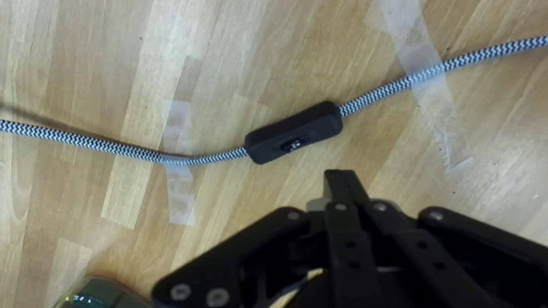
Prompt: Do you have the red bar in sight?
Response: No.

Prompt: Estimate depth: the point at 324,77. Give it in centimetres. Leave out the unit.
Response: 19.3

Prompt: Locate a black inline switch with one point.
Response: 294,133

